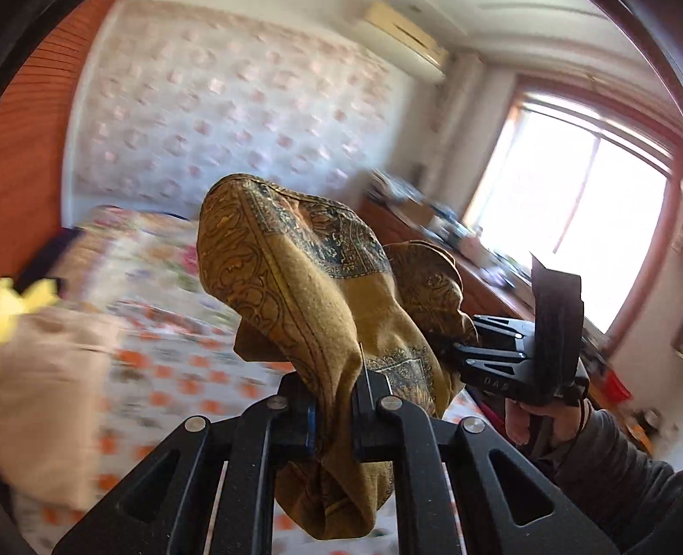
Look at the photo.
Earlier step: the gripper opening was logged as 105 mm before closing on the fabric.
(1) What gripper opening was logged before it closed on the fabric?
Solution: 105 mm
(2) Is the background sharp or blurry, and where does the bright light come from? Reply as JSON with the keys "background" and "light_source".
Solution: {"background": "blurry", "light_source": "window on the right"}
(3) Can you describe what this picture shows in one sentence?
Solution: A black gripper holds up a mustard-yellow patterned cloth in a bright bedroom, with a printed sheet on the bed behind it and another hand-held device at the right.
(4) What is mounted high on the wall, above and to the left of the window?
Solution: an air conditioner
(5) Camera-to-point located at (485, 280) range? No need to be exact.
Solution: about 1397 mm
